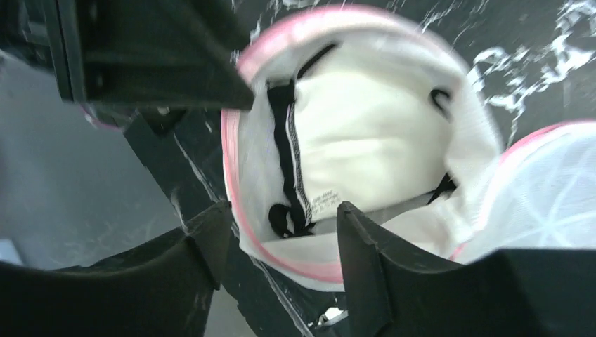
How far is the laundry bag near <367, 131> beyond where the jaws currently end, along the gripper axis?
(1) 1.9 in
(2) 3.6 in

(2)

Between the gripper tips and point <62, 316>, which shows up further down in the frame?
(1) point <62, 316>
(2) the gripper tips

(1)

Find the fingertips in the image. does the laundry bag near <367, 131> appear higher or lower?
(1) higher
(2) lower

(1)

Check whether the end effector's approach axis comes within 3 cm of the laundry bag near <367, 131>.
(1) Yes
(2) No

(2)

